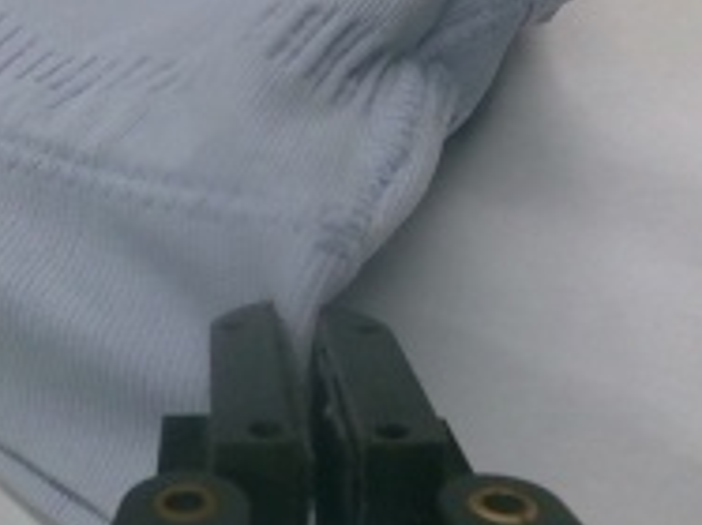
> Distance from pixel (527, 339) to pixel (347, 110) (centimetres)? No need to be exact.
about 6 cm
> Which object has the greater depth, pixel (459, 136) or pixel (396, 133)?
pixel (459, 136)
> How far is pixel (347, 110) from where the picture was taken (centimetres)? No need to be exact.
about 12 cm
> For the log: distance between pixel (459, 136) and pixel (369, 418) (centimetres)? No need to be exact.
about 12 cm
> Distance of pixel (369, 418) from the lens (centimetres)? No need to be exact.
about 8 cm
> Need depth of pixel (591, 343) from the camera. Give it in centimetres. No need to be exact.
about 15 cm
> Range to pixel (670, 343) (centimetres)? No need to be exact.
about 15 cm
